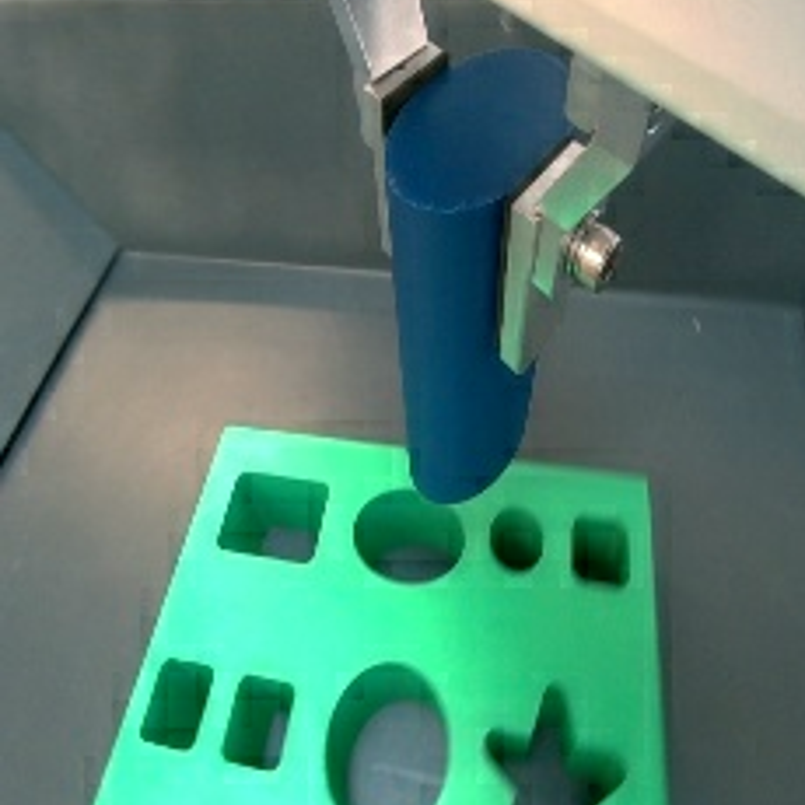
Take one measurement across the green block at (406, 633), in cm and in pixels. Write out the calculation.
True span ≈ 23.1 cm
Opposite edges: (155, 633), (656, 633)
Span in the image = 656 - 155 = 501 px
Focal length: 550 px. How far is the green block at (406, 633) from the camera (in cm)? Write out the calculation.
Depth = focal length × true span / span in the image = 550 × 23.1 / 501 = 25.4 cm
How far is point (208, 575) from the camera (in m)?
0.268
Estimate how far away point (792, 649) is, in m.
0.282
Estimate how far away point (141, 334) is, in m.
0.415
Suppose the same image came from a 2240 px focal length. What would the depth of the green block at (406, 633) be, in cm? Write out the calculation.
Depth = focal length × true span / span in the image = 2240 × 23.1 / 501 = 103.3 cm
